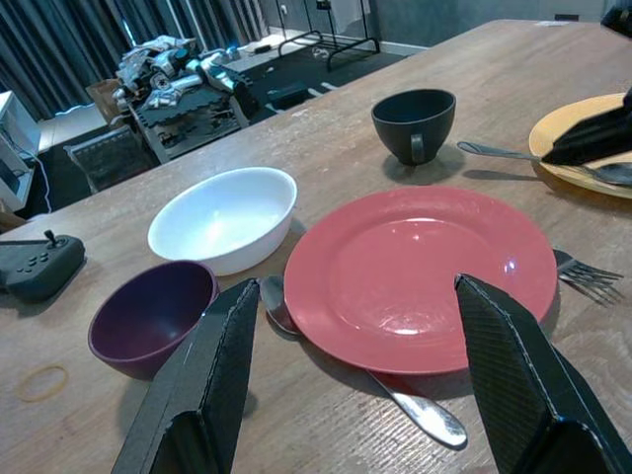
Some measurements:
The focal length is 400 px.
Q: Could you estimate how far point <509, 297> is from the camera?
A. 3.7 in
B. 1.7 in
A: A.
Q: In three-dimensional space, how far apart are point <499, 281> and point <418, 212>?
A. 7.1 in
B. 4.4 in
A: B.
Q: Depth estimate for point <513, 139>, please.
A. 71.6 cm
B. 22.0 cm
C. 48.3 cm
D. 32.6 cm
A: C.
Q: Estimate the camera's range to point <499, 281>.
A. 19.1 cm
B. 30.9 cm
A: B.
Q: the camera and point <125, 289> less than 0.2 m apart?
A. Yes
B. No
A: B.
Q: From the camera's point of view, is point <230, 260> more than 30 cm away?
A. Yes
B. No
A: A.
